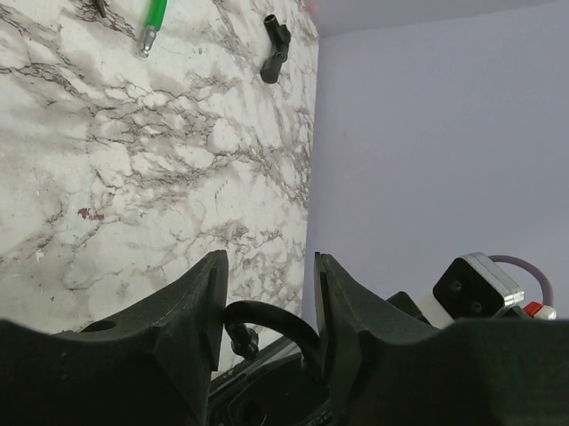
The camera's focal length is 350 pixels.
I'd like the distance from the camera to the point at (98, 142).
Options: 7 inches | 11 inches
11 inches
The point at (395, 189) — depth?
Options: 31 inches | 45 inches
31 inches
From where this photo was taken, how far away is the point at (262, 15)?
Options: 6 inches | 3 inches | 22 inches | 11 inches
22 inches
Guess how far the point at (26, 103) is from the lens.
Options: 9 inches | 27 inches | 16 inches | 5 inches
9 inches
Of the two, the point at (347, 226) and the point at (266, 140), which one is farther back?
Options: the point at (347, 226) | the point at (266, 140)
the point at (347, 226)
Please tell me the depth of the point at (332, 240) as seen from the camera.
Options: 20 inches | 33 inches
33 inches
